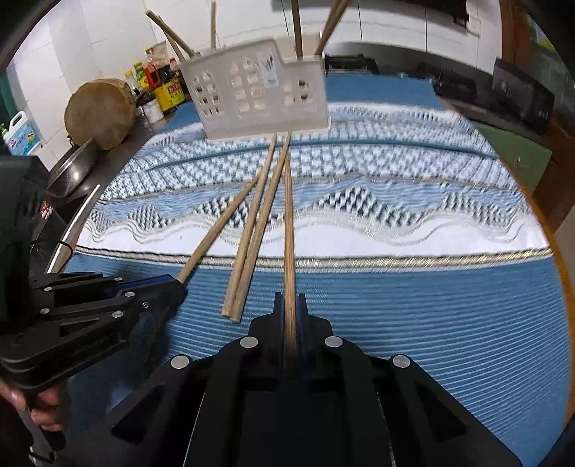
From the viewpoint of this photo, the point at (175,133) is 38.9 cm away.
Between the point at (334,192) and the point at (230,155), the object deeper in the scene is the point at (230,155).
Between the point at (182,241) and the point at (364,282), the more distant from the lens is the point at (182,241).
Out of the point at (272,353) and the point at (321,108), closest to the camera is the point at (272,353).
